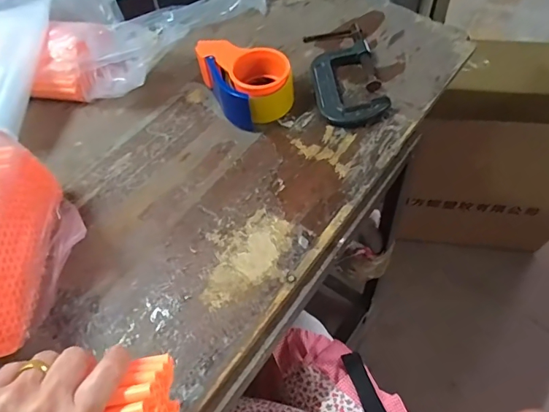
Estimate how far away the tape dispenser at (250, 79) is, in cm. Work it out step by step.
Edges: (202, 80), (293, 80)
Physical size ≈ 12.5 cm
Size in the image = 293 - 202 = 91 px
Focal length ≈ 430 px
Distance = focal length * physical size / size in the image = 430 * 12.5 / 91 = 59.1 cm
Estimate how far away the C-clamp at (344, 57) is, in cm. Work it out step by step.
Edges: (334, 31), (360, 126)
Physical size ≈ 13.8 cm
Size in the image = sqrt((360 - 334)^2 + (126 - 31)^2) = 98 px
Distance = focal length * physical size / size in the image = 430 * 13.8 / 98 = 60.6 cm
